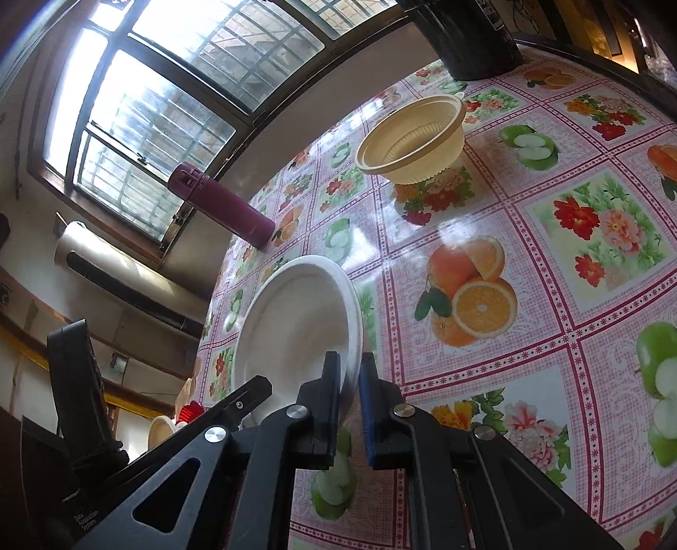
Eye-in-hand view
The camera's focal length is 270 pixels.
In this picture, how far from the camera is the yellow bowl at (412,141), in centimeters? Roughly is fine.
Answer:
30 cm.
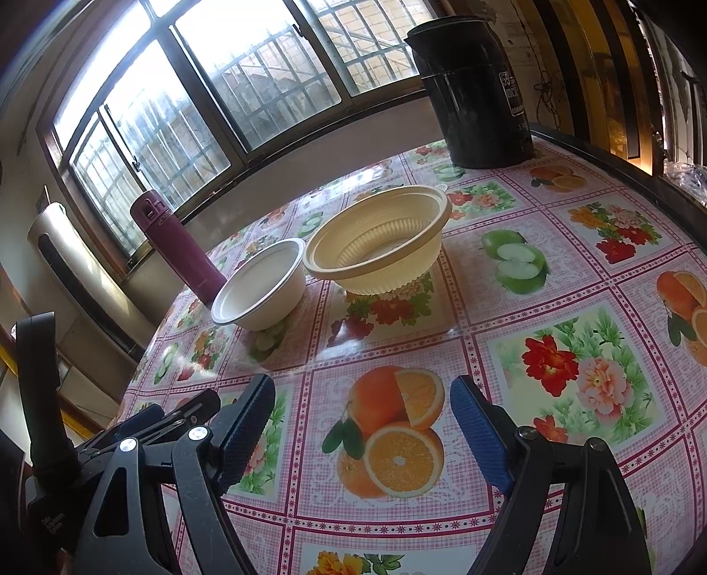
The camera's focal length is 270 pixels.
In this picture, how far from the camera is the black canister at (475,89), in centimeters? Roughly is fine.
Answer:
26 cm.
